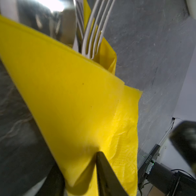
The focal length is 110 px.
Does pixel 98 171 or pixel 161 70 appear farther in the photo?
pixel 161 70

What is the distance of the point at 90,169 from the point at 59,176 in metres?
0.02

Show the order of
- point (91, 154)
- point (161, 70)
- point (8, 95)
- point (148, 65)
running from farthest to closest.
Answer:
point (161, 70) > point (148, 65) > point (91, 154) > point (8, 95)

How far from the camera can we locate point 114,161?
0.12 m

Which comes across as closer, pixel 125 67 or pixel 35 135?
pixel 35 135

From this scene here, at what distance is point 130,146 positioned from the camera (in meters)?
0.13

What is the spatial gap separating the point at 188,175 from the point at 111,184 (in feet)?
1.39

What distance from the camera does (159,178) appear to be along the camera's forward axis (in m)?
0.36

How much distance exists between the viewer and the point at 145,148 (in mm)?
313

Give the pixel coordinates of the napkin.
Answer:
[73, 101]

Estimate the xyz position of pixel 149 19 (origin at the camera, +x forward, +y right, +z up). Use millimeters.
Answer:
(143, 60, 88)

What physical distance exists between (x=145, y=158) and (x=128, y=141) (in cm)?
28.1

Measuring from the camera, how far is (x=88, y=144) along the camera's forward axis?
76mm

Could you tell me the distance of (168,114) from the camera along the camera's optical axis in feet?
1.40

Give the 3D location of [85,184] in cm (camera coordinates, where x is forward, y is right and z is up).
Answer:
(8.3, -1.0, -6.0)

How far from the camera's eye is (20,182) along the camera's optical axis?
0.07 meters

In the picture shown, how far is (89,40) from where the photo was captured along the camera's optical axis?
0.07 m

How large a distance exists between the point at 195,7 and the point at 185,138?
25.1 centimetres
